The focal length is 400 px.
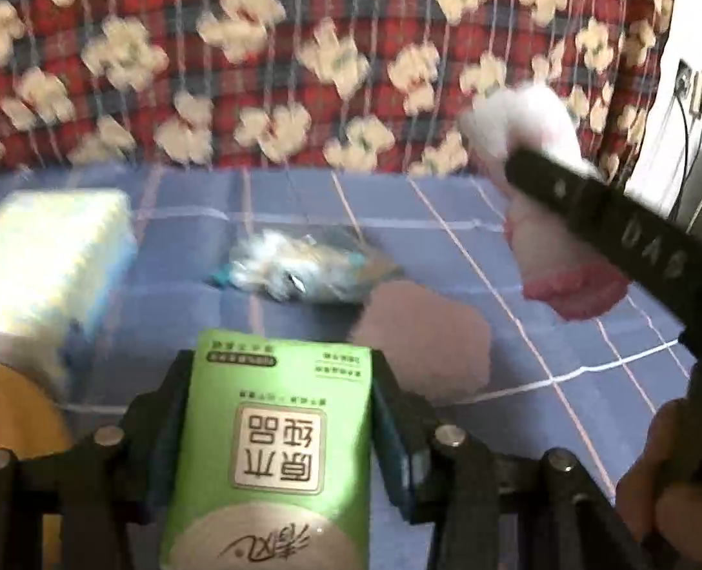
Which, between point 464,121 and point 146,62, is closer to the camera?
point 464,121

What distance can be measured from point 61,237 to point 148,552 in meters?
0.162

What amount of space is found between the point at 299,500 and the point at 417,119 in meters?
0.416

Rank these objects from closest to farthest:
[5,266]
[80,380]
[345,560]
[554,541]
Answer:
[554,541], [345,560], [5,266], [80,380]

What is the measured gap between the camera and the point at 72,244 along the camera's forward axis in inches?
6.54

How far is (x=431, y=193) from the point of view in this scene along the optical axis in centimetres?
41.9

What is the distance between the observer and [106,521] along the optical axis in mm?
49

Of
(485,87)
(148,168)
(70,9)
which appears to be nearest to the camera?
(70,9)

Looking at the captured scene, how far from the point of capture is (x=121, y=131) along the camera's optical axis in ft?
1.046

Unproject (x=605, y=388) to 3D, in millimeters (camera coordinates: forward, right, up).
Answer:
(234, 186, -75)

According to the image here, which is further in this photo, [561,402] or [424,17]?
[424,17]

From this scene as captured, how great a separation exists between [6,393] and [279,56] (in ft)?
1.140

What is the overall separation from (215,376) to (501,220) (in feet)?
1.234

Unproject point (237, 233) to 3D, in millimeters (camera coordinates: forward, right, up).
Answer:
(297, -88, 40)

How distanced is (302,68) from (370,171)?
147 millimetres

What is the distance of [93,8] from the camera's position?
0.222 meters

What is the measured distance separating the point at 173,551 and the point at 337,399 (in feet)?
0.186

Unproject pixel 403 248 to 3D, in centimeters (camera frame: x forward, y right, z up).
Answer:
(32.5, 4.4, 3.0)

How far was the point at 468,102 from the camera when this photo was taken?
0.413m

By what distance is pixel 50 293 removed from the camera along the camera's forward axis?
0.460 feet

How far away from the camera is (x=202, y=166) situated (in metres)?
0.381

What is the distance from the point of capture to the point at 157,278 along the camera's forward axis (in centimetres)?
23.8

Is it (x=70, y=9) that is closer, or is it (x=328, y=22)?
(x=70, y=9)
